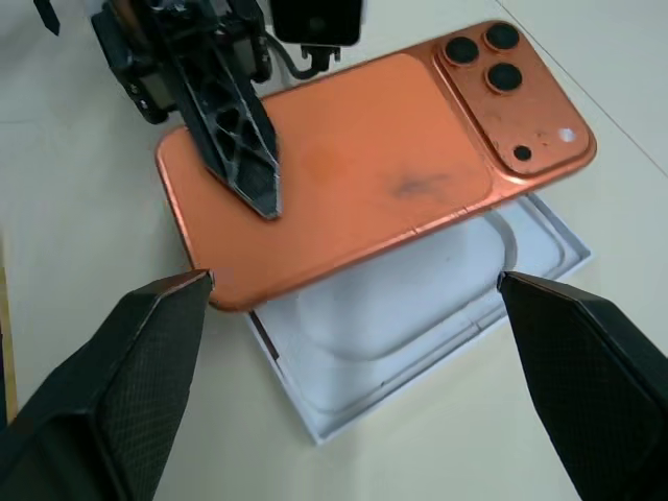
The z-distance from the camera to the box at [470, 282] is 226 millimetres.
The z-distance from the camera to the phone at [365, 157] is 156 millimetres.
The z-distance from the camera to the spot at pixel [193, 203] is 142 millimetres.
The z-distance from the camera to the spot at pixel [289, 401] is 196 millimetres.
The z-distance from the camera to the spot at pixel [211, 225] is 140 millimetres.
